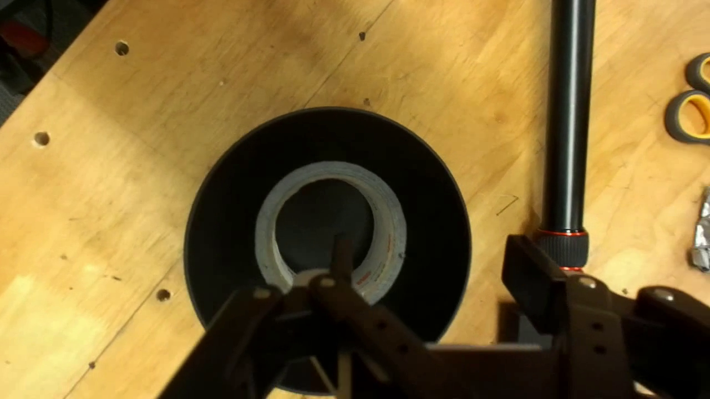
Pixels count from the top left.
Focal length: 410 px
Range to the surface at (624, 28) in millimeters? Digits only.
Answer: 327
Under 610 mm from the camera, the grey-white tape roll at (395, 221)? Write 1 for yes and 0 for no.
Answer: 1
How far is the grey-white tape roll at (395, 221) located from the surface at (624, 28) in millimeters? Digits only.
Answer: 254
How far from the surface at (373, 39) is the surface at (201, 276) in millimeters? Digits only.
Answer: 203
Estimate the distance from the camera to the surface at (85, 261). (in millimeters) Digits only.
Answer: 285
